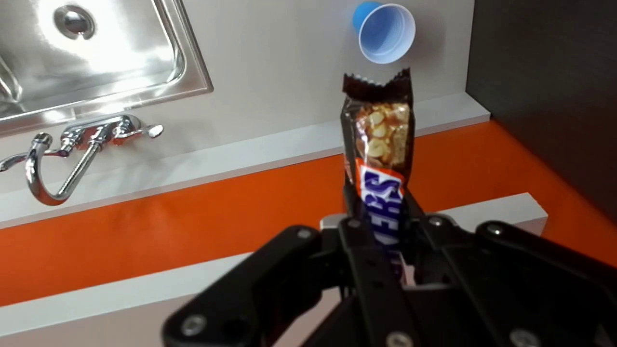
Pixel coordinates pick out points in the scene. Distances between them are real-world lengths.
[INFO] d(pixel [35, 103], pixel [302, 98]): 53.0 cm
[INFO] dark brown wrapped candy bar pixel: [378, 135]
